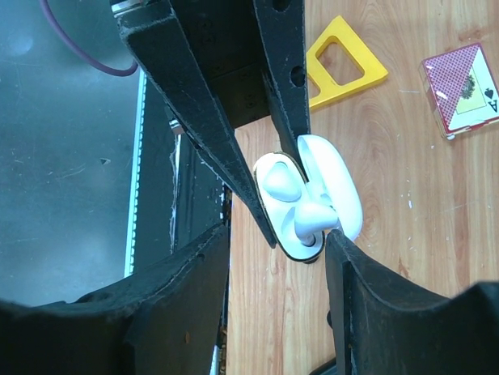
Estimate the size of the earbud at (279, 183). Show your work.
True span ≈ 1.8 cm
Edge pixels: (270, 169), (291, 202)
Span in pixels = √((291 − 270)² + (202 − 169)²) = 39 px
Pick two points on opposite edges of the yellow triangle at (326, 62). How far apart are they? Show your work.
True span ≈ 7.8 cm
Edge pixels: (312, 45), (352, 93)
Span in pixels = √((352 − 312)² + (93 − 45)²) = 62 px
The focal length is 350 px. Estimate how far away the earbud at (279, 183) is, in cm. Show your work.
Distance = focal length × true span / span in pixels = 350 × 1.8 / 39 = 16.2 cm
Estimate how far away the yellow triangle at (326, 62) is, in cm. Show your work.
Distance = focal length × true span / span in pixels = 350 × 7.8 / 62 = 44.0 cm
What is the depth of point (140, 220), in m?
0.447
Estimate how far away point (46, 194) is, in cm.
47.6
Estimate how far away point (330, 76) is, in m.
0.409
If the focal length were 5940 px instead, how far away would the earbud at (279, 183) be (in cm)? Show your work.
Distance = focal length × true span / span in pixels = 5940 × 1.8 / 39 = 274.2 cm
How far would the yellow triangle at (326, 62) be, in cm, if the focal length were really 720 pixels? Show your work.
Distance = focal length × true span / span in pixels = 720 × 7.8 / 62 = 90.6 cm
